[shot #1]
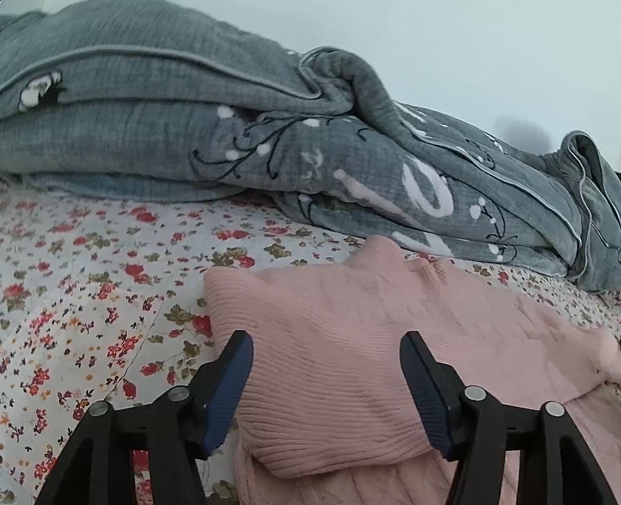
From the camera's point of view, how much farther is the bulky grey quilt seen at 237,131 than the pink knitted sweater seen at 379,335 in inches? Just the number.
3.8
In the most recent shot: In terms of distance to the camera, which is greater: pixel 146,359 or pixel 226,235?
pixel 226,235
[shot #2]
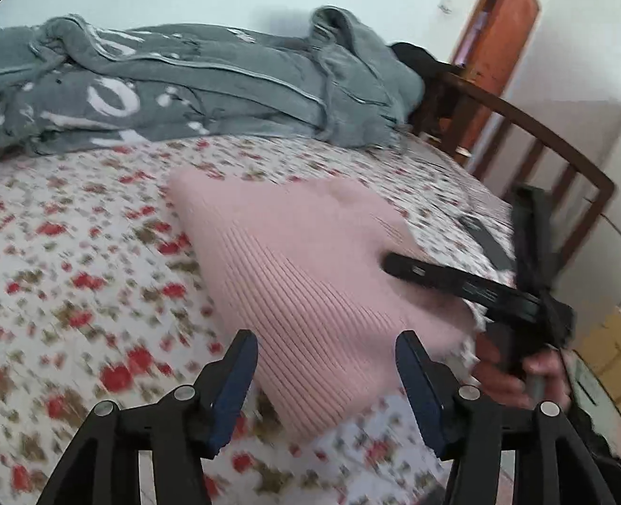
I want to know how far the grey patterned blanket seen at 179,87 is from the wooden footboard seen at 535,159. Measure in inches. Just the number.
32.9
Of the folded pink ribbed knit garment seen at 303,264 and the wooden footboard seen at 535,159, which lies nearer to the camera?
folded pink ribbed knit garment
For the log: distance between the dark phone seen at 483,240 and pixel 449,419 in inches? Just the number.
20.2
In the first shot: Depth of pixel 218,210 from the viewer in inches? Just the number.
13.6
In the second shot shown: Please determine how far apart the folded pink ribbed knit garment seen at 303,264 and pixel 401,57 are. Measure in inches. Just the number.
33.0
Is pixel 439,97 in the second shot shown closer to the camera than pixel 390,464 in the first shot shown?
no
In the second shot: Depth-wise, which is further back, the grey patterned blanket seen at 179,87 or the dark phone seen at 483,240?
dark phone
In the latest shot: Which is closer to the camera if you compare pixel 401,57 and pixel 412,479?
pixel 412,479
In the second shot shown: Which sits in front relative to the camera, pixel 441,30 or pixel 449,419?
pixel 449,419
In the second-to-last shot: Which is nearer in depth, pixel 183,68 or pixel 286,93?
pixel 183,68
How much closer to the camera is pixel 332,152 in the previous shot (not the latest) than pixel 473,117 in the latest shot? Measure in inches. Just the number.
15.0
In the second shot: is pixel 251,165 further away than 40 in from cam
no
